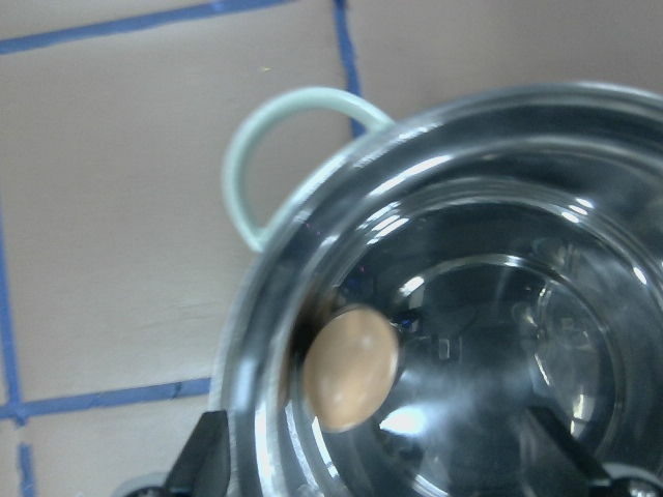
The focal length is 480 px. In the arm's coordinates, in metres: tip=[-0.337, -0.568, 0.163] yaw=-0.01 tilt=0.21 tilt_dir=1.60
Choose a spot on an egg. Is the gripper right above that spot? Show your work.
Egg: at (350, 361)
Where the gripper would land: (362, 379)
Offset right in the picture ~ -0.006 m
Offset up in the picture ~ 0.009 m
Picture right, in the arm's axes = (cos(yaw), sin(yaw)) = (cos(-0.01), sin(-0.01)) = (1.000, -0.010)
Picture up, in the arm's axes = (-sin(yaw), cos(yaw)) = (0.010, 1.000)
Move = offset right * picture right + offset up * picture up = -0.006 * (1.000, -0.010) + 0.009 * (0.010, 1.000) = (-0.006, 0.009) m
New position = tip + move = (-0.337, -0.568) + (-0.006, 0.009) = (-0.343, -0.559) m
Length of the move = sqrt((-0.006)**2 + 0.009**2) = 0.011 m
Lined up (within 0.02 m)? 0.011 < 0.02, so yes
